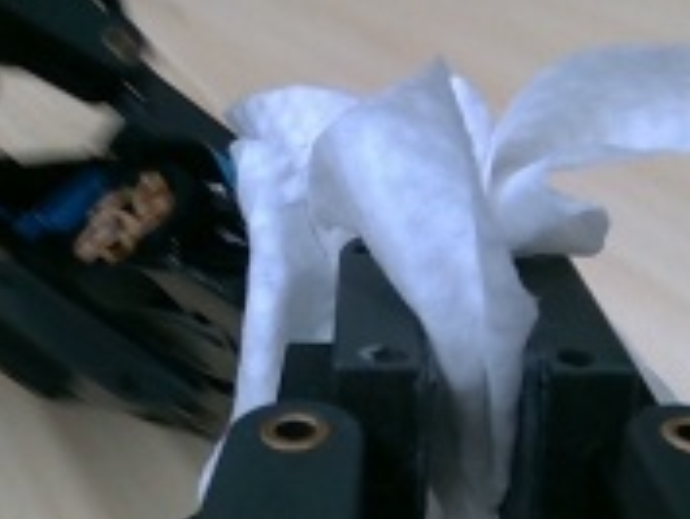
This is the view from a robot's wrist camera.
shallower of pixel column 294, row 431 and pixel column 161, row 509 = pixel column 294, row 431
the crumpled white wipe near column 434, row 193 distance from lens (cm) = 9
Distance (pixel column 189, row 13, the crumpled white wipe near column 434, row 193) (cm) = 31
pixel column 325, row 501 vs pixel column 189, row 13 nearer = pixel column 325, row 501
more distant of pixel column 329, row 48 / pixel column 76, row 177 = pixel column 329, row 48
Euclidean pixel column 294, row 431–pixel column 325, row 501 (cm) = 1
estimated 3D distance, pixel column 76, row 177 to pixel column 664, row 228 (cm) = 14
lens-to-pixel column 664, row 228 distance (cm) = 21
